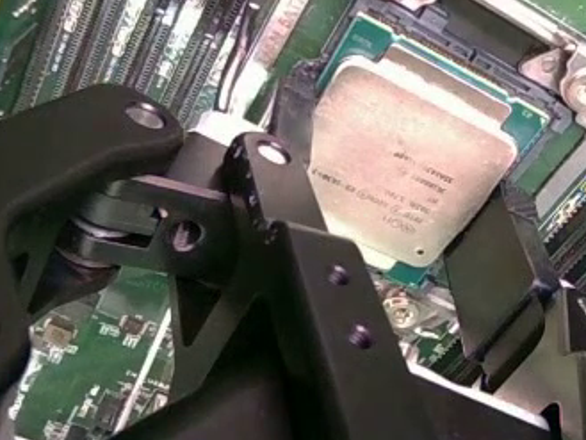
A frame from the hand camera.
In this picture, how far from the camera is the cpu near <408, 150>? 0.14 metres.
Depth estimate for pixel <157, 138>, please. 0.11 metres.
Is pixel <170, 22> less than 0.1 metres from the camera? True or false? False.
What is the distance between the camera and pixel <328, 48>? 0.14 metres.
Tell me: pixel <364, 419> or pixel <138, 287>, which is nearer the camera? Pixel <364, 419>.
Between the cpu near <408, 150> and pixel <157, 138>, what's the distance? 0.06 metres.
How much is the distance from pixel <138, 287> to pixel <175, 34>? 0.07 metres.
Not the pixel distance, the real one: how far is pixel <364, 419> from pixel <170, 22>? 0.10 metres.
